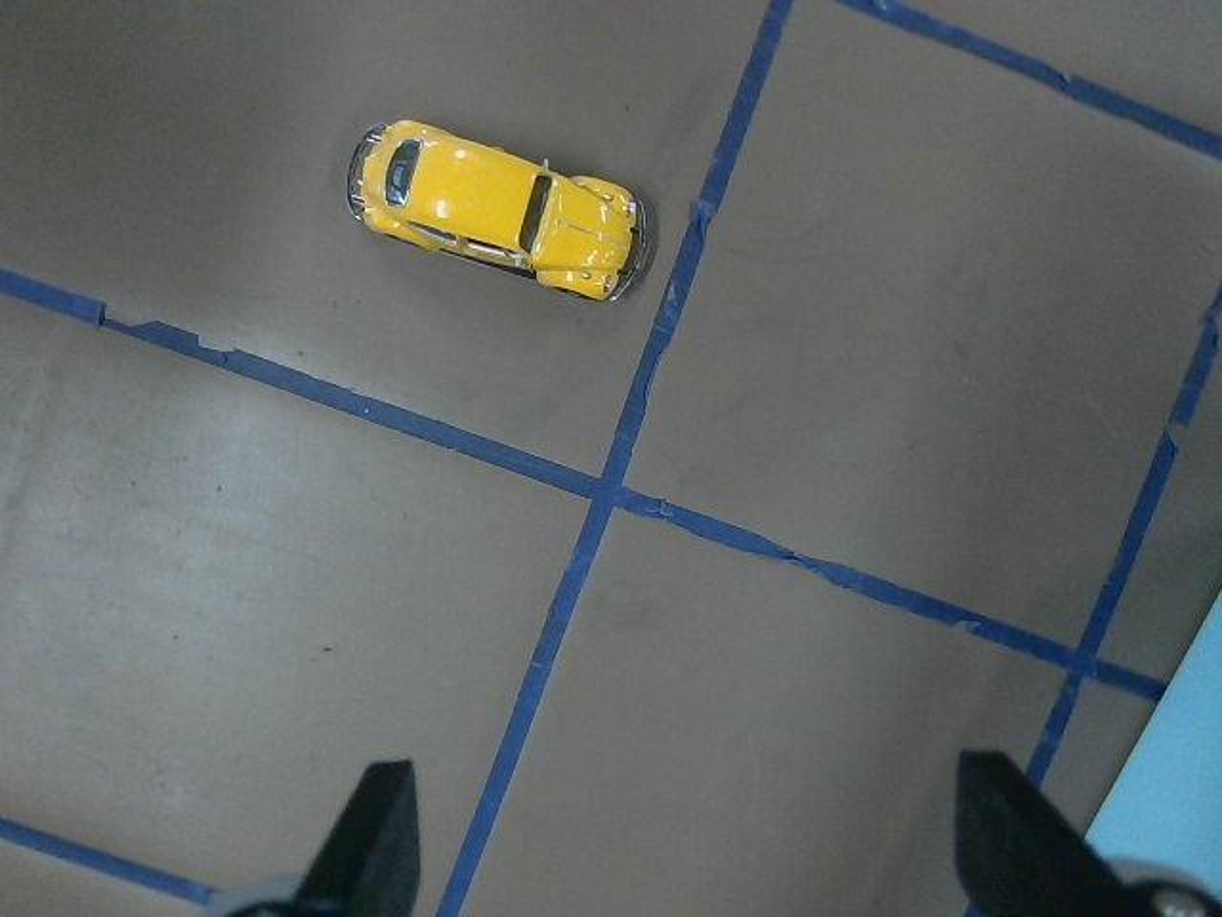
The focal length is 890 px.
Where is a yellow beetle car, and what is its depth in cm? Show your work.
Pixel: (430, 190)
Opposite edges: (350, 163), (647, 255)
Size in the image = √((647 - 350)² + (255 - 163)²) = 311 px
Physical size ≈ 13.5 cm
Distance = focal length · physical size / size in the image = 890 · 13.5 / 311 = 38.6 cm
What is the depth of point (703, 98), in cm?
38.6
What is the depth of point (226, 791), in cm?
40.8
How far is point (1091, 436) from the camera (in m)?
0.405
